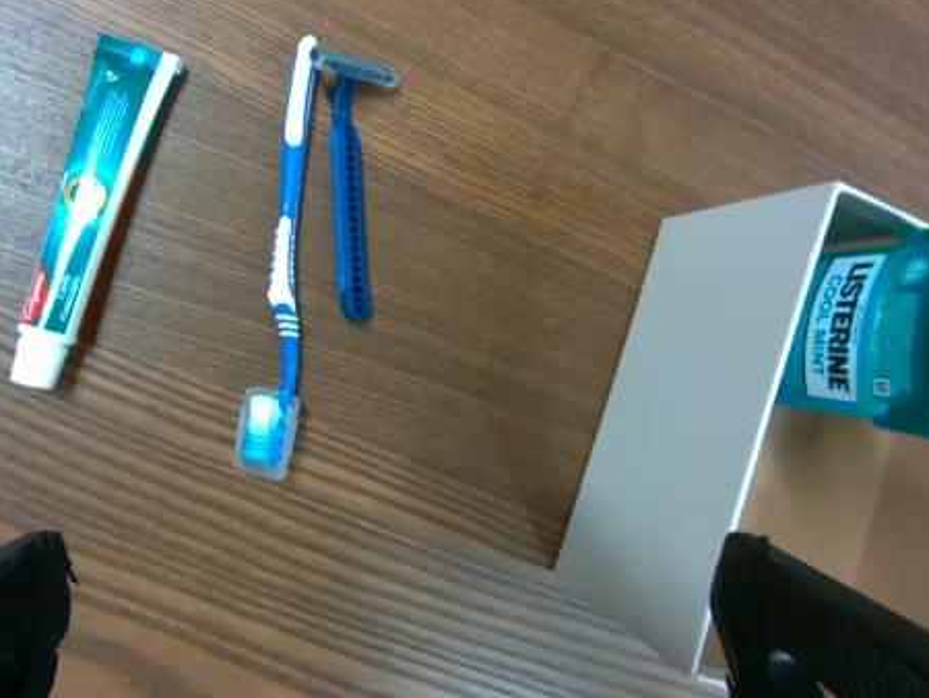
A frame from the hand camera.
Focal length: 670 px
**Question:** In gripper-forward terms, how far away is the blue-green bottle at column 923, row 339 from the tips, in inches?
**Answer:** 5.0

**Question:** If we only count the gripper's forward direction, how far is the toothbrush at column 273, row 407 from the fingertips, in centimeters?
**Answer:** 16.7

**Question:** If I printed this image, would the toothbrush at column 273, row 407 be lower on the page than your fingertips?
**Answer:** no

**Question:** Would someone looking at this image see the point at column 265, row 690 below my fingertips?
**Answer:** yes

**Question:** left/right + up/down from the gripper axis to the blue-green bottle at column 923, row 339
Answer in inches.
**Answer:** 7.0 to the right, 1.1 down

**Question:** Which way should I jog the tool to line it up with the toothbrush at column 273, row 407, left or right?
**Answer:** left

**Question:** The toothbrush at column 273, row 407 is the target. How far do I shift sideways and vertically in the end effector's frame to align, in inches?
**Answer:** 2.0 to the left, 3.2 down

